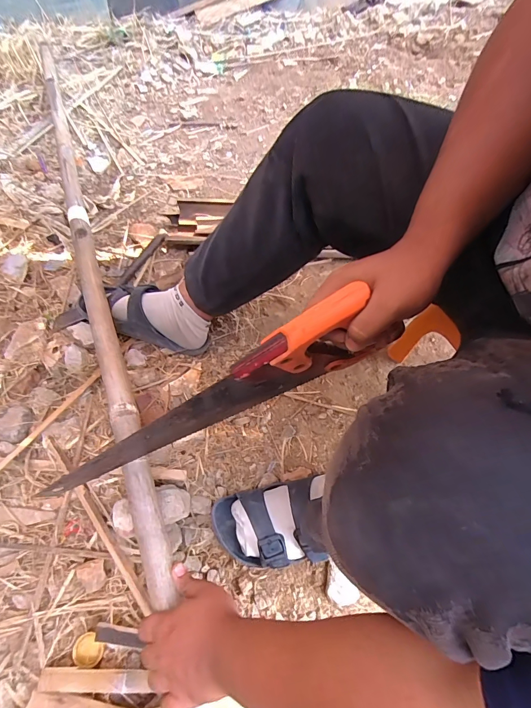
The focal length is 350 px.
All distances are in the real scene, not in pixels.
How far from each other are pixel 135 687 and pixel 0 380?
550 mm

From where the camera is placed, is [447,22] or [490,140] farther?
[447,22]

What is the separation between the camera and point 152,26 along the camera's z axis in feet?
5.921

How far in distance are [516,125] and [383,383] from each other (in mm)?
482

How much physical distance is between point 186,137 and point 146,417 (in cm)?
112.9

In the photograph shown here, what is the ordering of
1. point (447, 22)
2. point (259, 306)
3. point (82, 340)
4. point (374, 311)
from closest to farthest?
point (374, 311) < point (82, 340) < point (259, 306) < point (447, 22)

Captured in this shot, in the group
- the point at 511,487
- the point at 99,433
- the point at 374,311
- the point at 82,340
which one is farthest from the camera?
the point at 82,340

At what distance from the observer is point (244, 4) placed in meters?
1.984

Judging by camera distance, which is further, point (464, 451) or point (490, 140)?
point (490, 140)

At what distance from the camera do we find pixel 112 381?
0.536 meters

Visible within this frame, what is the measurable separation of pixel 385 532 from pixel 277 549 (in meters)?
0.370

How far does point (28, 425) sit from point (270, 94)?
1581 millimetres

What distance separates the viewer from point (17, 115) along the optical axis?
4.224 feet

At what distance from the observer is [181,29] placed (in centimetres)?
180.1

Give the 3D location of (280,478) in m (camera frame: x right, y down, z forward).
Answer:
(0.022, 0.215, 0.584)

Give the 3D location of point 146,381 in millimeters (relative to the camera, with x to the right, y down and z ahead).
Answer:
(-230, 56, 650)

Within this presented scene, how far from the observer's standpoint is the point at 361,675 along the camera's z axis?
22.1cm

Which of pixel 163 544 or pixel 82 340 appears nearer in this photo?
pixel 163 544

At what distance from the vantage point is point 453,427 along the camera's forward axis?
0.560 feet

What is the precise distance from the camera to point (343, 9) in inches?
78.58

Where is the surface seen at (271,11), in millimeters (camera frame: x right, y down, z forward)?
(21, -1863, 1998)

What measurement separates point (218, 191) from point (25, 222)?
0.542 meters

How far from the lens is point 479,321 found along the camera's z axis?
1.279 ft
